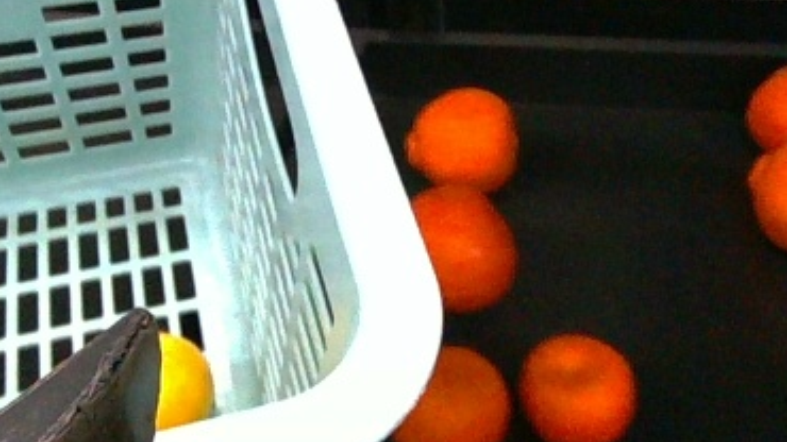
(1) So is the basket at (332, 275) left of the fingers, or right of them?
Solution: left
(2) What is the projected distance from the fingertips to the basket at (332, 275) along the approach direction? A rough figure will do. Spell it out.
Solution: eight centimetres
